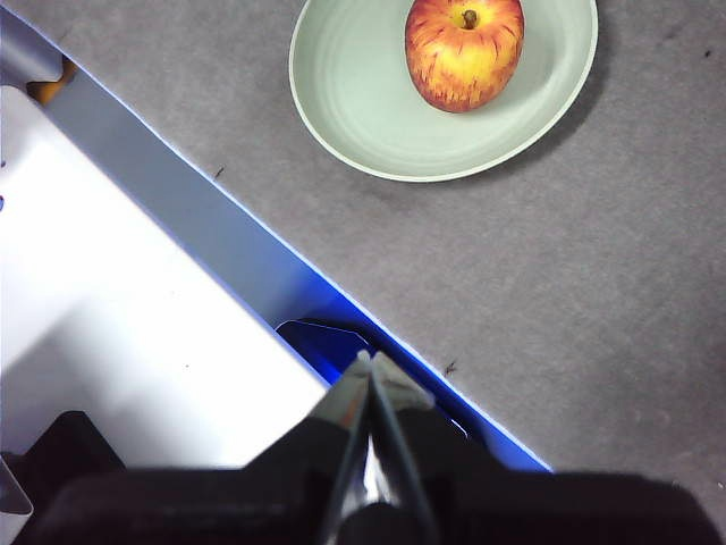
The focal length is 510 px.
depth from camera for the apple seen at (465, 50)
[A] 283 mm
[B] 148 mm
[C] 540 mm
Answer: A
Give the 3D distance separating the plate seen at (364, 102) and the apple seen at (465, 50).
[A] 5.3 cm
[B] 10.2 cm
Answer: B
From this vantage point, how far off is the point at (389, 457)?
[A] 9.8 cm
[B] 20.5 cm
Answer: A
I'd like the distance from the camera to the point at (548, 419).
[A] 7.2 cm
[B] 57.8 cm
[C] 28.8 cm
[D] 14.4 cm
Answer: C
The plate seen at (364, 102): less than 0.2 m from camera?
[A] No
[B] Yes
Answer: A
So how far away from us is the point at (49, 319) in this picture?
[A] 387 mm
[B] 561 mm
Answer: A
